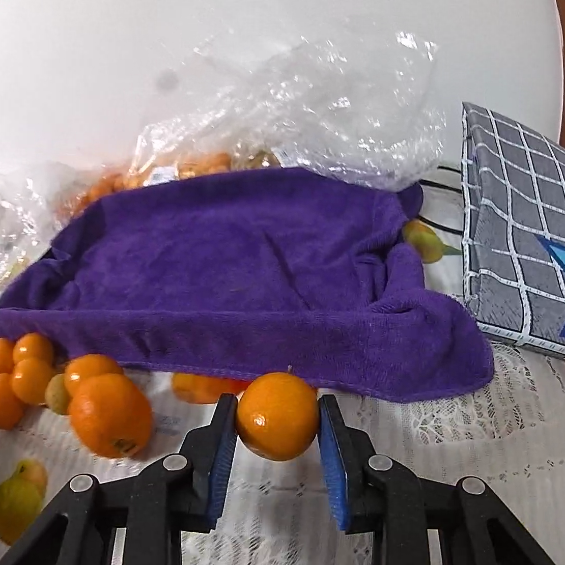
Looking at this photo, what's the depth of the orange?
A: 0.10 meters
B: 0.03 meters
C: 0.17 meters
D: 0.06 meters
A
I'm wondering whether the orange is less wide than 0.045 meters.
A: No
B: Yes
B
